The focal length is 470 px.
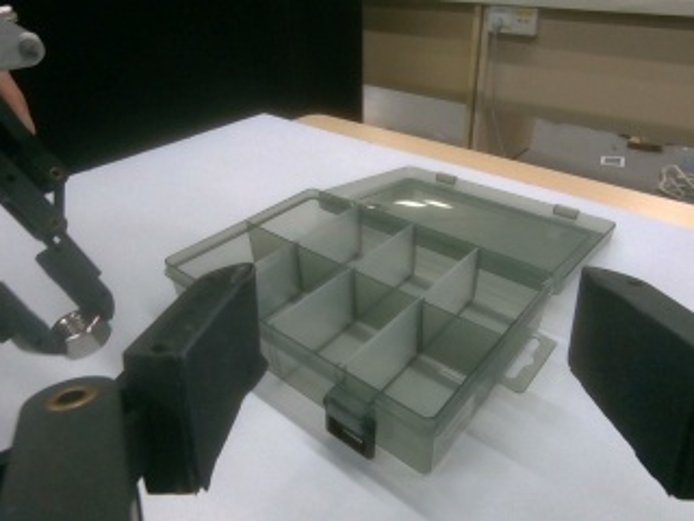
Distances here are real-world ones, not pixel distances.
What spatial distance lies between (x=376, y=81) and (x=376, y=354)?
1.96 m

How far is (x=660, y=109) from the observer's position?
1.39m

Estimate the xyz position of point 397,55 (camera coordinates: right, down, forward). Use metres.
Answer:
(0.208, -0.824, 1.881)

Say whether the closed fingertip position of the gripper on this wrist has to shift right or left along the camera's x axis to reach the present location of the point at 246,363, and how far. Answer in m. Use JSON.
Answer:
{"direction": "left", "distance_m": 0.033}

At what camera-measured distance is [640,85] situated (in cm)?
139.0

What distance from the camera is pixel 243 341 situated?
0.287 ft

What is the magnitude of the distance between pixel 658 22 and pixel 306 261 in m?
1.50

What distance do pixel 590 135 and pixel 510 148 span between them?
667 millimetres

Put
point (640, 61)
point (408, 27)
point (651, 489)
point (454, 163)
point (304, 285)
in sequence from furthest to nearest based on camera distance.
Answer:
1. point (408, 27)
2. point (640, 61)
3. point (454, 163)
4. point (304, 285)
5. point (651, 489)

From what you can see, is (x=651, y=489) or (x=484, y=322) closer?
(x=651, y=489)

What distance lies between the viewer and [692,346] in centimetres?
6.9

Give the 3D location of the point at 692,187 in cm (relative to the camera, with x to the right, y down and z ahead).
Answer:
(138.9, -29.2, 180.6)

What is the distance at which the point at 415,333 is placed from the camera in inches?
10.04

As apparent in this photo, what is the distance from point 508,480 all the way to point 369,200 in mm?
279

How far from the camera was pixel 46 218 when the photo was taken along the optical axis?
0.683 ft

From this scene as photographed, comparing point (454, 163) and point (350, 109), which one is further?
point (350, 109)

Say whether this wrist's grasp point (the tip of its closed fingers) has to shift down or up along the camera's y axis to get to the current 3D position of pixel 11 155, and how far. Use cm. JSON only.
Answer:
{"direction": "up", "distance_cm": 5.2}

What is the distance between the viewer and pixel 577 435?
220 mm

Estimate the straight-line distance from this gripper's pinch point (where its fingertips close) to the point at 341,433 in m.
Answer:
0.13

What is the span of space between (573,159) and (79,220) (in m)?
2.19

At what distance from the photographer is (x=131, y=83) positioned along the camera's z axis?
87.4cm

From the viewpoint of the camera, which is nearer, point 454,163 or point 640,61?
point 454,163

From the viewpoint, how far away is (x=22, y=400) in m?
0.26

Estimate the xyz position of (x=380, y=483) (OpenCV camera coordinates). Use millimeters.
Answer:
(15, 98, 206)

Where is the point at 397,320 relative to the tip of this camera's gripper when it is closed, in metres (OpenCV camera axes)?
(0.011, 0.022, 0.126)

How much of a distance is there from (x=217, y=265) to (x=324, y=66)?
1119mm

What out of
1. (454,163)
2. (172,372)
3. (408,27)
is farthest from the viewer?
(408,27)
